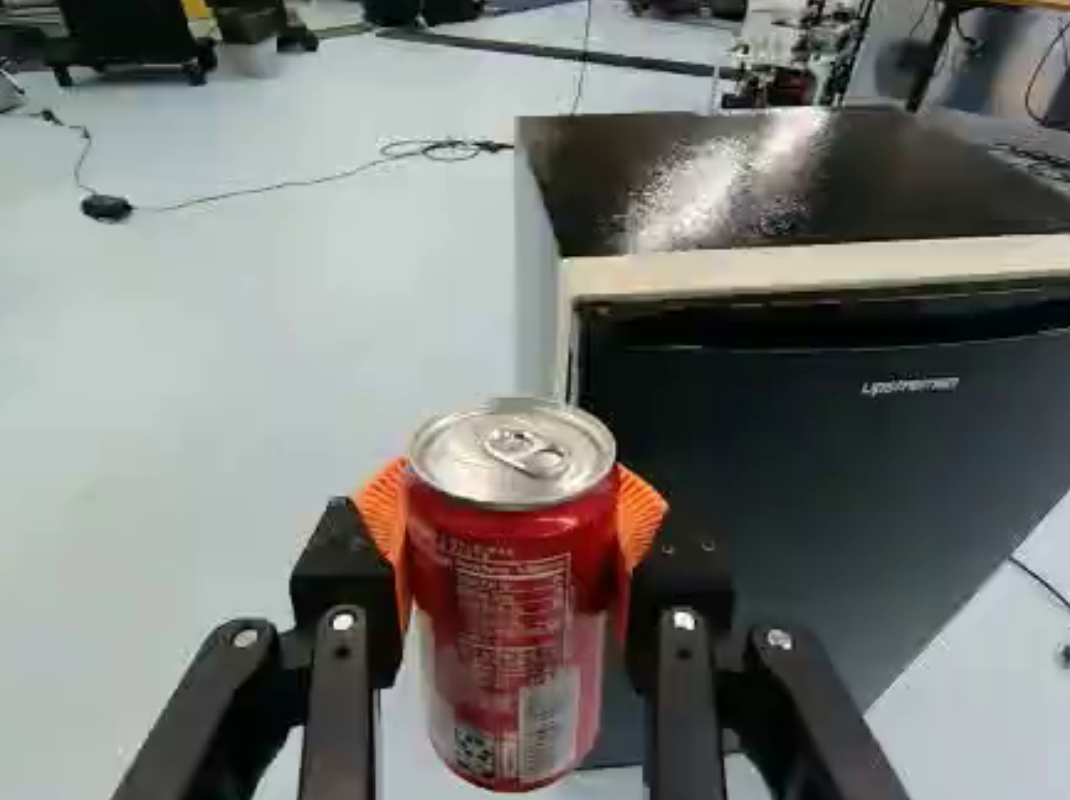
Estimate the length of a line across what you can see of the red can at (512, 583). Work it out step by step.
Physical size ≈ 11.2 cm
Opposite edges: (512, 401), (512, 788)
Apparent size = 788 - 401 = 387 px
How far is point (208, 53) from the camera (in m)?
3.838
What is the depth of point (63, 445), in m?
1.323
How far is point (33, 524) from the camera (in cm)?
115.5
